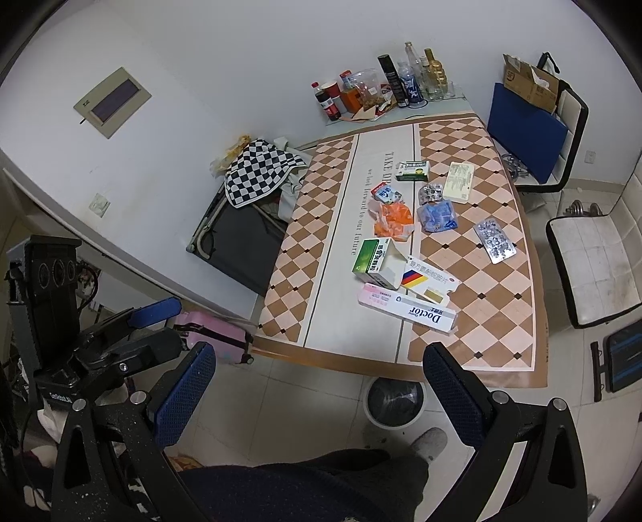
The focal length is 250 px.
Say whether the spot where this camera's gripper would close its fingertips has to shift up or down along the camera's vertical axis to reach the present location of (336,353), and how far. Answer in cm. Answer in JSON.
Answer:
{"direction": "down", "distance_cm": 14.1}

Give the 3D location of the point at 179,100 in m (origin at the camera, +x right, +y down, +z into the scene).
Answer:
(-0.784, -0.969, 0.974)

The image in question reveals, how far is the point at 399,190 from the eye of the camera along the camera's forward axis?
64.2 centimetres

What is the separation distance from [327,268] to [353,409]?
2.689 ft

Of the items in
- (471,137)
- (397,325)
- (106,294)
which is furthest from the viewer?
(106,294)

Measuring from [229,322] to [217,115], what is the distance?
1315 millimetres

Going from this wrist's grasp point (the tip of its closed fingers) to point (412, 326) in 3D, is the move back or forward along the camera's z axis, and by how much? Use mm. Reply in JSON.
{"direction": "forward", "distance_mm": 337}

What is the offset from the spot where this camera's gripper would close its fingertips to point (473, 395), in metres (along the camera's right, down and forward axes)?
(0.055, 0.008, -0.061)

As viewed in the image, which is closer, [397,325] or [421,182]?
[397,325]

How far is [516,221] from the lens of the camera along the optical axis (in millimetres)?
427

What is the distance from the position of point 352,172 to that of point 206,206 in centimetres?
88.1

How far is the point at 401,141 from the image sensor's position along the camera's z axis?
73.1 centimetres

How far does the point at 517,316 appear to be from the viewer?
35.7cm

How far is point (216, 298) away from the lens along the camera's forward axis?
135.3 cm

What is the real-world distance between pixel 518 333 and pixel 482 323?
8.1 centimetres

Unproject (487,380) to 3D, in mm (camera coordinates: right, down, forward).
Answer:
(308, 196, 342)

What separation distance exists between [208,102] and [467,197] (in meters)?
1.415

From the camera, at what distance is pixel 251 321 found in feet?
5.077

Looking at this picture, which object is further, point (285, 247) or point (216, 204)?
point (216, 204)

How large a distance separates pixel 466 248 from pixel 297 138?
1193 millimetres

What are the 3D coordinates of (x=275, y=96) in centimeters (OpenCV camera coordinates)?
(-22.2, -92.1, 104.2)

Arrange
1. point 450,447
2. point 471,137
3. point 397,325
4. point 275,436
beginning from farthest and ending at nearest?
point 275,436, point 450,447, point 471,137, point 397,325

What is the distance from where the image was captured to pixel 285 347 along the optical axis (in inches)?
23.24

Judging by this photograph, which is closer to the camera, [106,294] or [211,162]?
[211,162]

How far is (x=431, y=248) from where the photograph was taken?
0.520m

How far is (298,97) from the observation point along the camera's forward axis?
1034 millimetres

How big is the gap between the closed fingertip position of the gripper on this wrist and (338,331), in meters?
0.427
